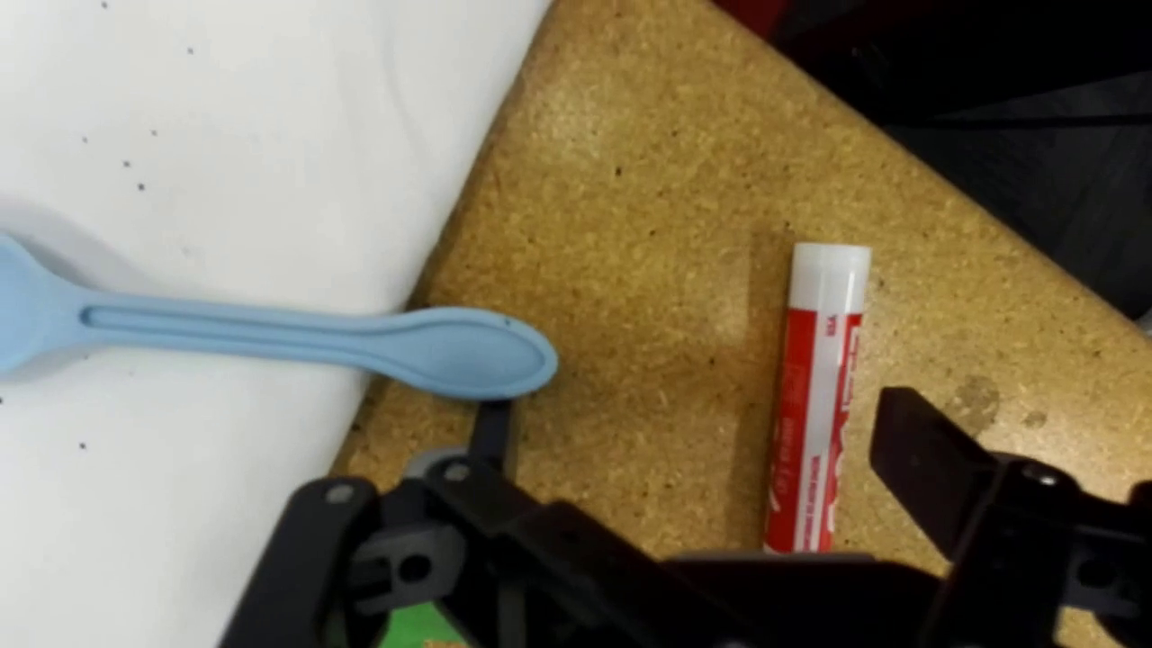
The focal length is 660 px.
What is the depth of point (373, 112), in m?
0.142
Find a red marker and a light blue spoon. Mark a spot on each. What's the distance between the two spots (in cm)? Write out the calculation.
Red marker: pixel (830, 266), depth ≈ 15.9 cm
Light blue spoon: pixel (470, 354), depth ≈ 14.2 cm
Difference across the image ≈ 8.6 cm
Depth difference = 15.9 − 14.2 = 1.7 cm
Straight-line distance = √(difference across the image² + depth difference²) = √(8.6² + 1.7²) = 8.8 cm
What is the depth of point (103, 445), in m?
0.138
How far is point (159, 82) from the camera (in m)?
0.132
